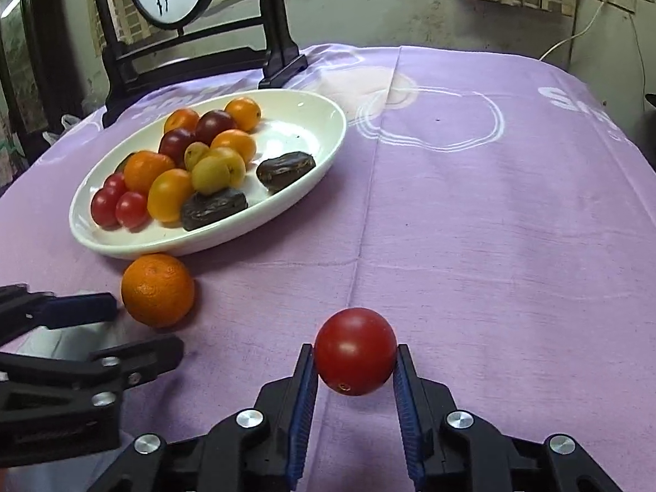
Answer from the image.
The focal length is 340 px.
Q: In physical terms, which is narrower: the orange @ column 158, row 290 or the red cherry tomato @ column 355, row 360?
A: red cherry tomato
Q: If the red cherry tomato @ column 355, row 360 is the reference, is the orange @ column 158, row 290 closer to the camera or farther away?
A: farther
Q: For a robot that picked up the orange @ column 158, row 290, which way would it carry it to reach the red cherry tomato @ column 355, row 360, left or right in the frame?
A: right
